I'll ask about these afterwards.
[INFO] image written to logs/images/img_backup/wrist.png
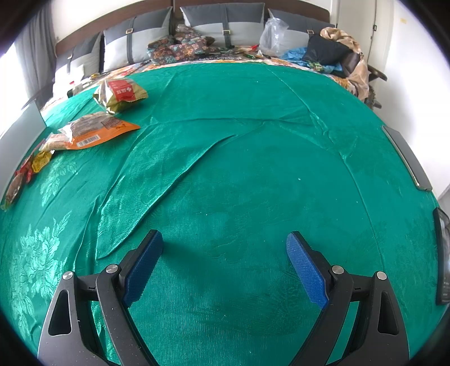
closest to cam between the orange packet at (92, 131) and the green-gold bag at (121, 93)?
The orange packet.
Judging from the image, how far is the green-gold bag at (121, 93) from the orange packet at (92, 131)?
85 mm.
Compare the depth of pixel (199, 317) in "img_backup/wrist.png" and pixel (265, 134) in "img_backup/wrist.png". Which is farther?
Pixel (265, 134) in "img_backup/wrist.png".
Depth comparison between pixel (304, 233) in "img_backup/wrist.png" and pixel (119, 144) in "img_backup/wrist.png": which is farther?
Pixel (119, 144) in "img_backup/wrist.png".
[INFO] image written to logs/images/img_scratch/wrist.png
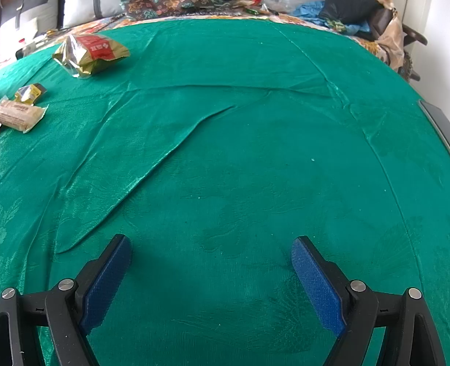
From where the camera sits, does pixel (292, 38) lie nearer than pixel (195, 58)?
No.
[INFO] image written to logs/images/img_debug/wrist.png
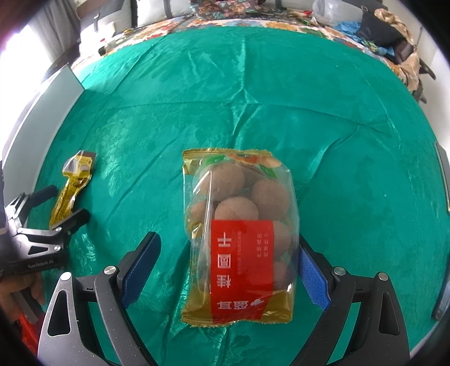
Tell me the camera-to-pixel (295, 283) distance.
91 mm.
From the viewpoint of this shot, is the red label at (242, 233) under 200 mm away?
Yes.
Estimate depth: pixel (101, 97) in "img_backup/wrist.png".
229 mm.
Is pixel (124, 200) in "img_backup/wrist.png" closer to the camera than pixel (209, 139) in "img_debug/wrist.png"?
Yes.
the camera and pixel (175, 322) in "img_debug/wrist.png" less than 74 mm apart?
No.
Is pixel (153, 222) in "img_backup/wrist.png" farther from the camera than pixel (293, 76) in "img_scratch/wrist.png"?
No.
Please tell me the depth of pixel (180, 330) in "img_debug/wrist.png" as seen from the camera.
112 mm.
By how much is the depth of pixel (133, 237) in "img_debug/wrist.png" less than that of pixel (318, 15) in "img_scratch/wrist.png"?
708 mm.
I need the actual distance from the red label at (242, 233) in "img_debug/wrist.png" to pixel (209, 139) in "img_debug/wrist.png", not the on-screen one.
118 mm.
